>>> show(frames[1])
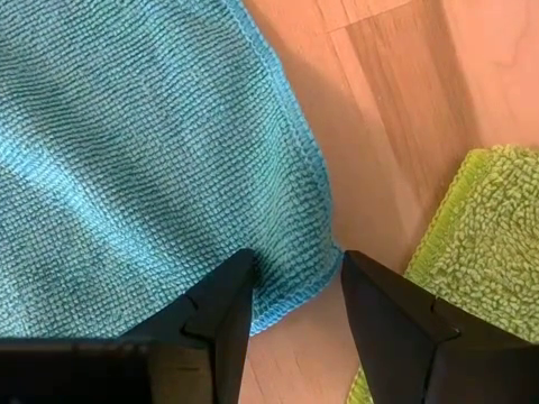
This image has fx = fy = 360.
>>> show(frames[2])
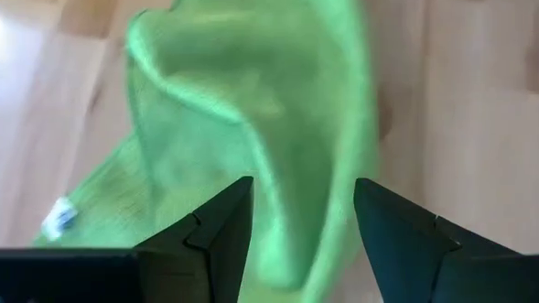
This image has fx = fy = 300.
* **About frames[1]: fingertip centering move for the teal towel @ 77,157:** 7.8 cm to the left, 2.8 cm up.
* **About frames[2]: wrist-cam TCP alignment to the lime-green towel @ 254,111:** 2.9 cm to the left, 1.0 cm up.
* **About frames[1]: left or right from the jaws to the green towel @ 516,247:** Right.
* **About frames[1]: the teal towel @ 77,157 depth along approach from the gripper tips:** 2.7 cm.
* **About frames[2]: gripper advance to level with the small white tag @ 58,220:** 6.3 cm.
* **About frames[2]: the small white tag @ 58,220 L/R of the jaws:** Left.
